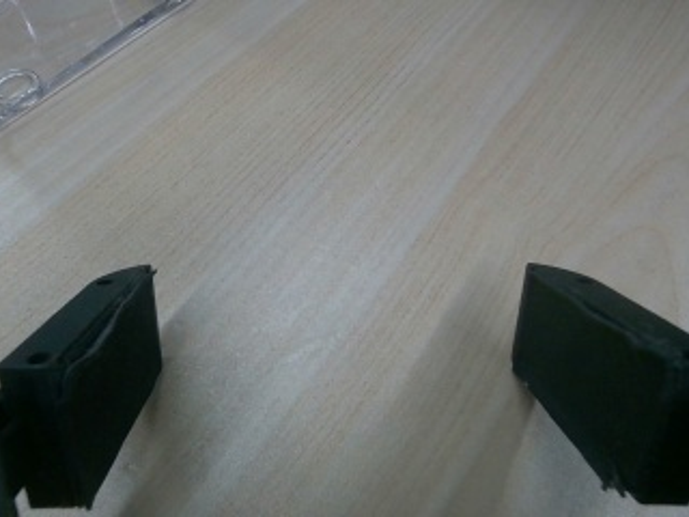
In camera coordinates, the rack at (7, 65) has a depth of 0.142 meters.
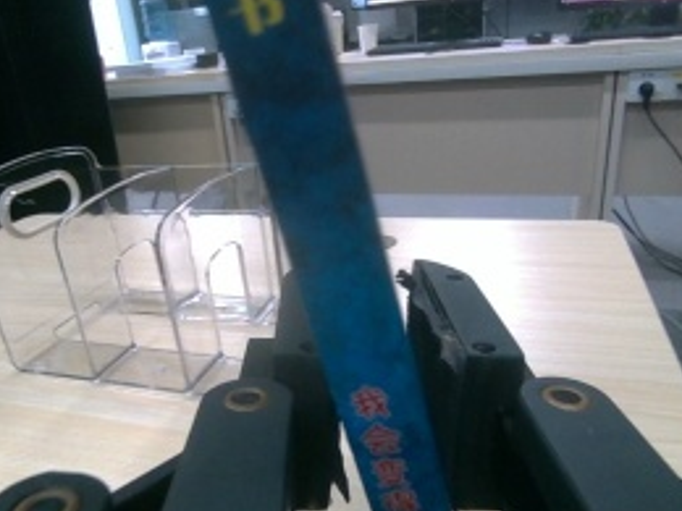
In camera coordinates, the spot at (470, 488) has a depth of 0.078 meters.
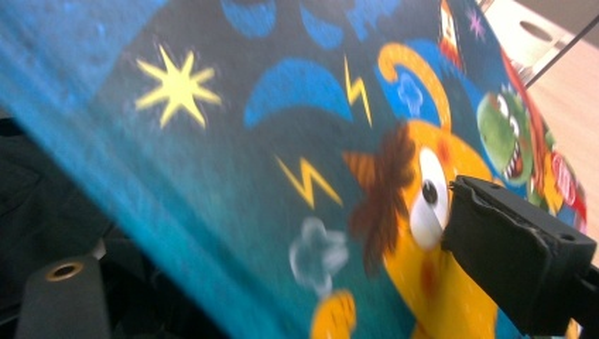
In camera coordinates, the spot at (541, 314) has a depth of 0.063 meters.
